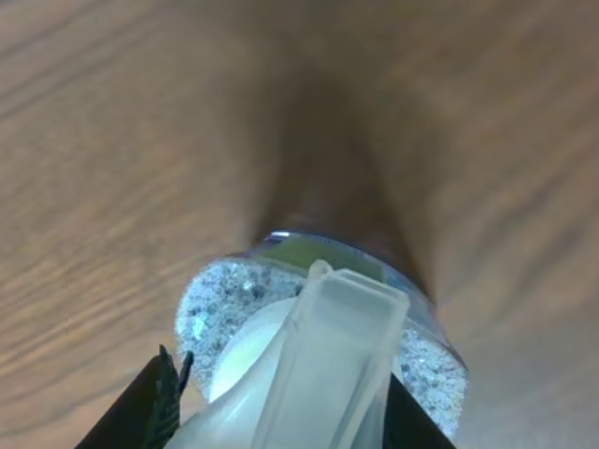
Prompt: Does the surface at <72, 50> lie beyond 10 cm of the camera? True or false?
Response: true

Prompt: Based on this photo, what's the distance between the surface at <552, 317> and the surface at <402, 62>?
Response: roughly 12.3 cm

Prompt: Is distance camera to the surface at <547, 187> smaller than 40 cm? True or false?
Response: true

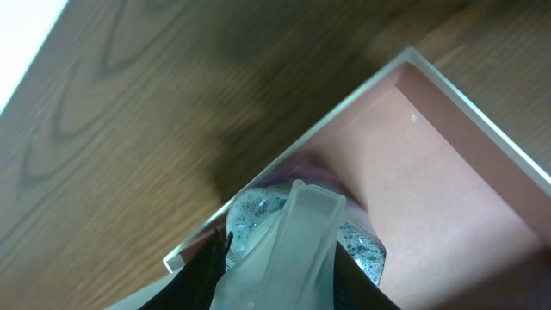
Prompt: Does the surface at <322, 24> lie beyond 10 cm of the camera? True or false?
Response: true

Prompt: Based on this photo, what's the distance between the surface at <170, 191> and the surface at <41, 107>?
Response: roughly 22.0 cm

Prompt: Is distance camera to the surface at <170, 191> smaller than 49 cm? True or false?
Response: true

